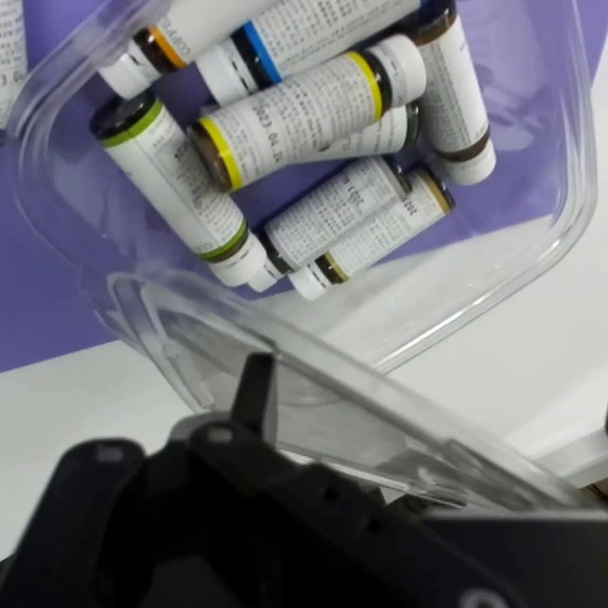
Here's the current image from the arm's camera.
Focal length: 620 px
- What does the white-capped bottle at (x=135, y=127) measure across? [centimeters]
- 2.2 centimetres
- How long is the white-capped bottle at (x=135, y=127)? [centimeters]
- 8.6 centimetres
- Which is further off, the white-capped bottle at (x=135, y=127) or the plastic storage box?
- the plastic storage box
